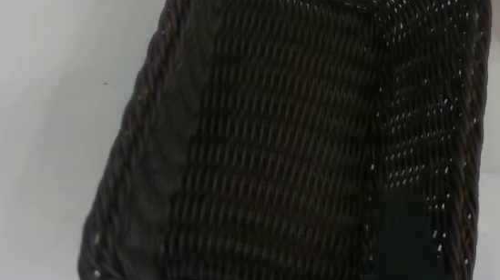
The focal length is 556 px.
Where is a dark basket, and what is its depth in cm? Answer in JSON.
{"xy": [301, 118], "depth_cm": 41.1}
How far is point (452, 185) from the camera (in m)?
0.334
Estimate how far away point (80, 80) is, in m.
0.399
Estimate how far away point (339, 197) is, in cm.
39.5
